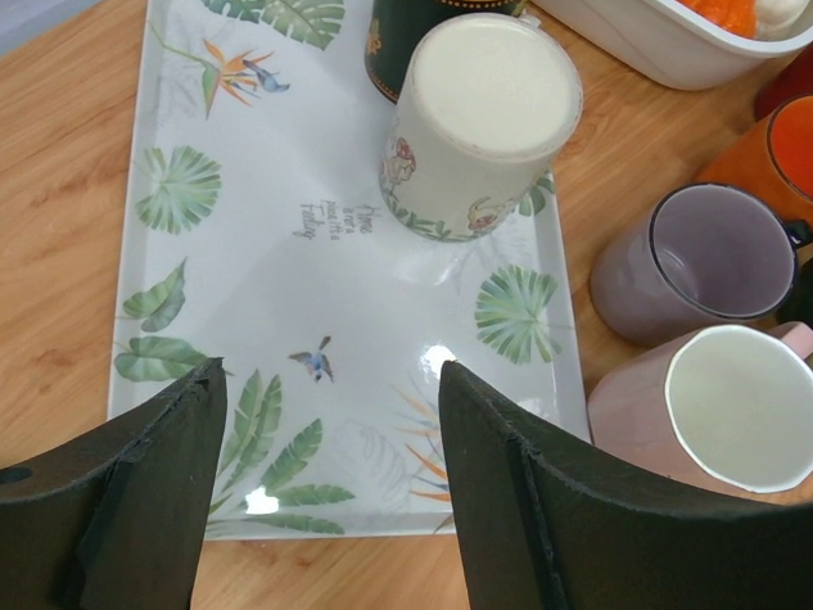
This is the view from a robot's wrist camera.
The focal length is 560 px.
For the fingertips to be even with the tray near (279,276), the arm must advance 181 mm.
Horizontally, the dark handle is offset from the gripper to the right.
The lateral correction needed for the mug near (709,414) is to the right.
Looking down the gripper's axis, the fingertips are behind the dark handle by 177 mm.
The side offset from the fingertips to the tray works out to 39 mm left.
